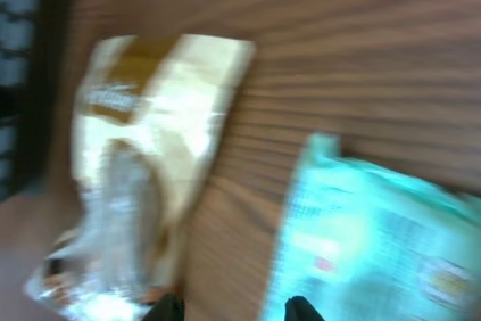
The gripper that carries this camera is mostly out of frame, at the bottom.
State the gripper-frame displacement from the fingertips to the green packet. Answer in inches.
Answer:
right by 1.9 / up by 0.1 / forward by 1.0
